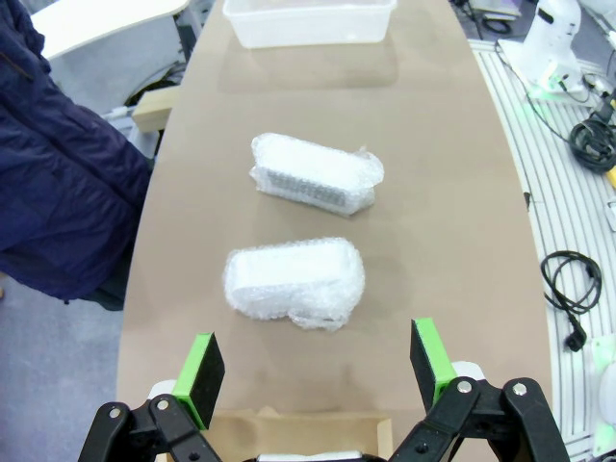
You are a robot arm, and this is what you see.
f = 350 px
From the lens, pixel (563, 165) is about 64cm away.
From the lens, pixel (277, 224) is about 49cm away.
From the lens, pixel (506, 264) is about 43cm away.
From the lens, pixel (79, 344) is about 141cm away.
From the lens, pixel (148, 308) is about 45cm away.
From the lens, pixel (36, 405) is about 128cm away.
